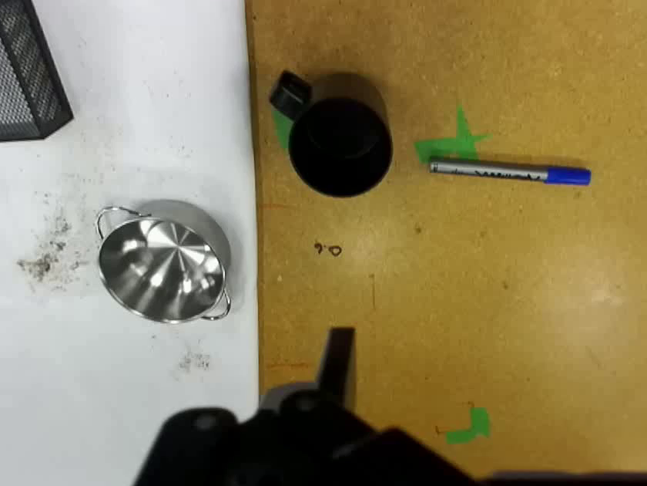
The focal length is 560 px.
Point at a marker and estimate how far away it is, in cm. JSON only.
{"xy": [551, 174], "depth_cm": 57.9}
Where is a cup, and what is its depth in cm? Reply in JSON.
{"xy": [340, 147], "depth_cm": 52.1}
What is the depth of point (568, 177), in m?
0.581
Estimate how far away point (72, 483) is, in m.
0.800
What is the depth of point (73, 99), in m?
0.518
